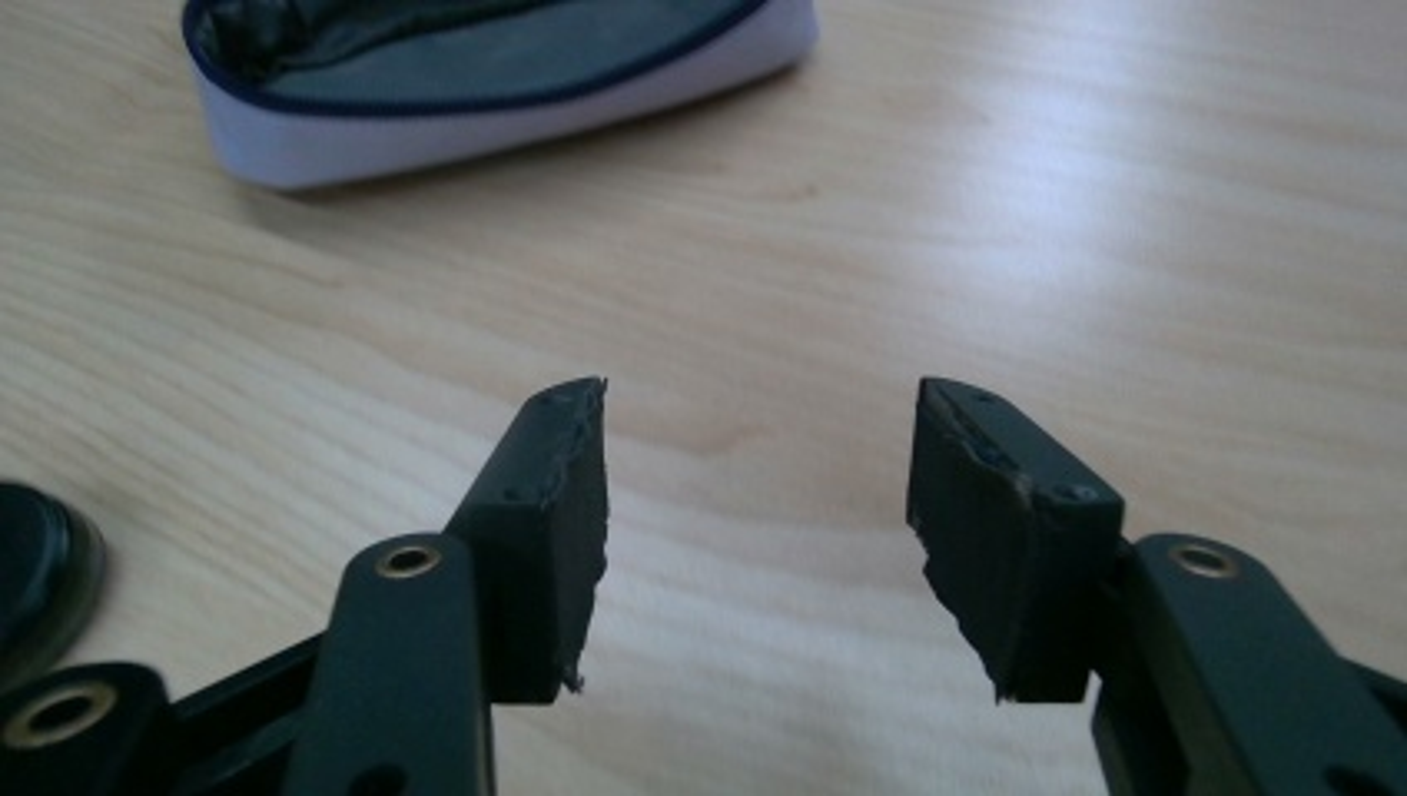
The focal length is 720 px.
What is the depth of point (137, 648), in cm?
15.4
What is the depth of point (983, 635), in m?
0.084
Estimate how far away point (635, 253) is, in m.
0.222
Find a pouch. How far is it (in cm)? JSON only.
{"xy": [389, 107], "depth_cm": 22.3}
